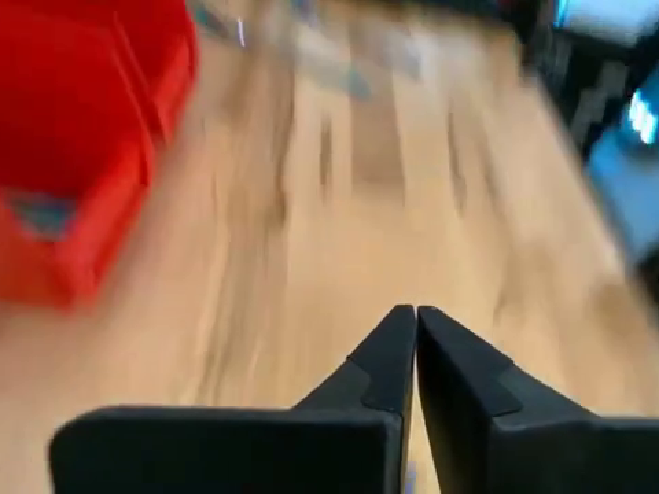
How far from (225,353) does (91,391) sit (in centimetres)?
6.3

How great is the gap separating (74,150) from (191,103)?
0.127 m

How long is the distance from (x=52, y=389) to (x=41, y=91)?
0.480 feet

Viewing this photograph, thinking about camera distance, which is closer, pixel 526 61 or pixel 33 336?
pixel 33 336

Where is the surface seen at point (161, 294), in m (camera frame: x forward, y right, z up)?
(0.254, -0.093, -0.026)

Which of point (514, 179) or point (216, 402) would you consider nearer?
point (216, 402)

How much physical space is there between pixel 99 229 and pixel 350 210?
6.39 inches

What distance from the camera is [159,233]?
0.279 meters

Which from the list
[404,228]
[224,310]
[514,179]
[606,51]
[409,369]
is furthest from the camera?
[606,51]

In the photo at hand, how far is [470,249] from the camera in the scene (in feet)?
1.045

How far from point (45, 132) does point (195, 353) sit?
14.3cm

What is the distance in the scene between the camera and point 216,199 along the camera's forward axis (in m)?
0.304

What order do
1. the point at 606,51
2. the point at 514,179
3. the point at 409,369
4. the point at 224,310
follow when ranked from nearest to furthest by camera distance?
the point at 409,369 < the point at 224,310 < the point at 514,179 < the point at 606,51

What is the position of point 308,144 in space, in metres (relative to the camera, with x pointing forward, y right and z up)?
(0.359, -0.016, 0.082)

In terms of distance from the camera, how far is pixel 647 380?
0.898 feet

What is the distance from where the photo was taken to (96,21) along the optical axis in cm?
30.9

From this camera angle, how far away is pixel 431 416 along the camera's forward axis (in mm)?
89

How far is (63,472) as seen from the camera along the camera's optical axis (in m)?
0.039

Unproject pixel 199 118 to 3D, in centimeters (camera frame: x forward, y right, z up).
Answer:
(35.2, -9.9, 9.9)

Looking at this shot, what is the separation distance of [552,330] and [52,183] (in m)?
0.324

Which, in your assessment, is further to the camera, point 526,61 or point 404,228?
point 526,61

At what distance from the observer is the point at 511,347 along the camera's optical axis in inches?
10.69

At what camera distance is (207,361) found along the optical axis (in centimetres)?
23.4
